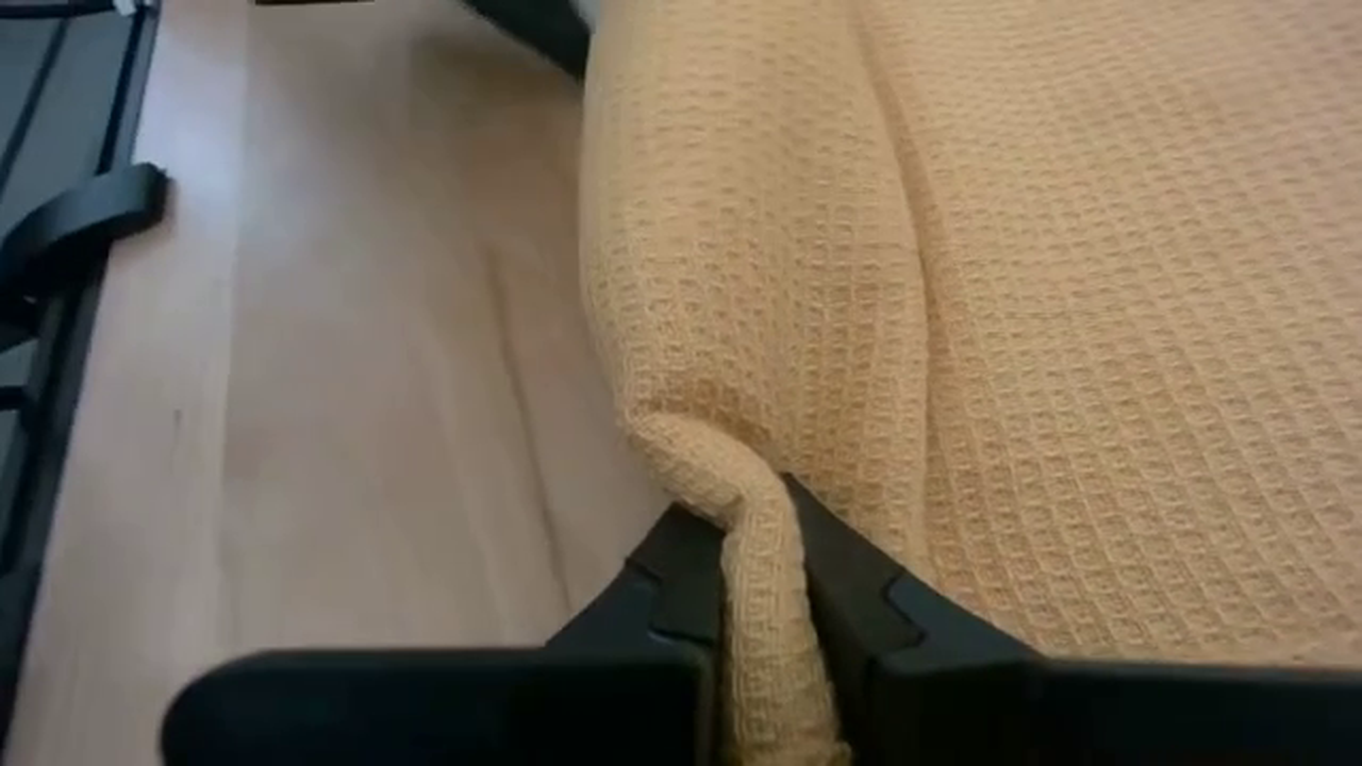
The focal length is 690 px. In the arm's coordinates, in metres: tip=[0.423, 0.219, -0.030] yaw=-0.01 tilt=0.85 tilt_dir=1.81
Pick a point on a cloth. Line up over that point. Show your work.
Cloth: pixel (756, 535)
Going straight down, the gripper lands at: (750, 503)
Gap right in the image ≈ 0.005 m
Gap up in the image ≈ -0.012 m
Image right, in the arm's axes = (cos(yaw), sin(yaw)) = (cos(-0.01), sin(-0.01)) = (1.000, -0.010)
Image up, in the arm's axes = (-sin(yaw), cos(yaw)) = (0.010, 1.000)
Move = gap right × image right + gap up × image up = 0.005 × (1.000, -0.010) + (-0.012) × (0.010, 1.000) = (0.005, -0.012) m
Goal = tip + move = (0.423, 0.219) + (0.005, -0.012) = (0.428, 0.207) m
Distance to move = √(0.005² + (-0.012)²) = 0.013 m
Lined up already (within 0.02 m)? 0.013 < 0.02, so yes
